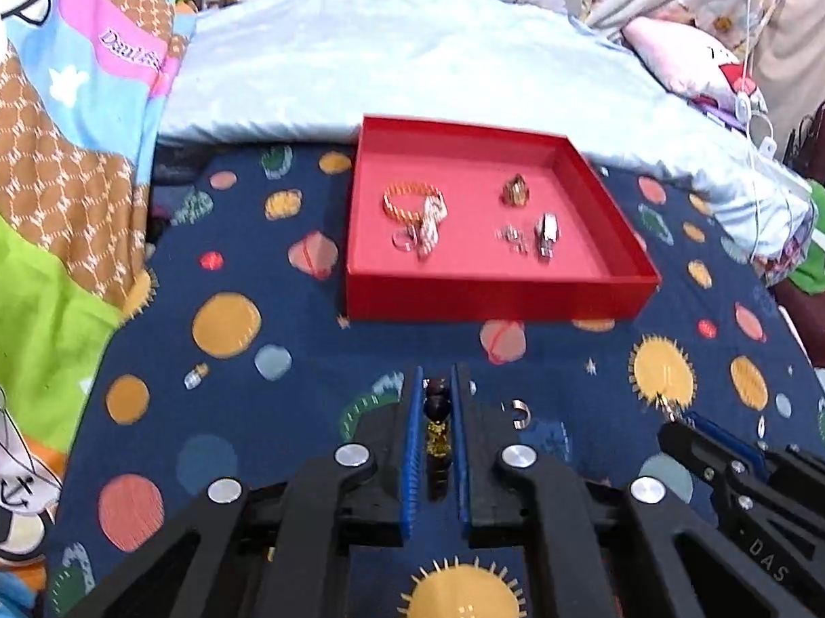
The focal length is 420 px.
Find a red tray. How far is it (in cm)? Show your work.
Location: (592, 258)
Opposite edges: (349, 217), (627, 224)
Apparent span = sqrt((627 - 349)^2 + (224 - 217)^2) = 278 px
Physical span: about 25.5 cm
Depth = focal length * physical span / apparent span = 420 * 25.5 / 278 = 38.5 cm
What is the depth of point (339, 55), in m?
0.584
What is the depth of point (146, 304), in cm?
26.7
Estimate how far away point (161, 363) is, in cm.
23.6
